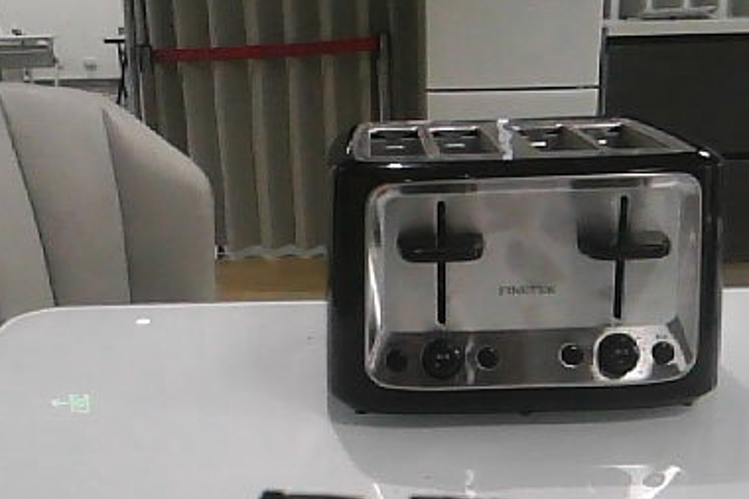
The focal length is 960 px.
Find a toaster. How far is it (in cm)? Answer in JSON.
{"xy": [525, 271], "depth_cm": 62.1}
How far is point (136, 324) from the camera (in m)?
0.88
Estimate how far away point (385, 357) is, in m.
0.64
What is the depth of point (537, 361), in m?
0.63
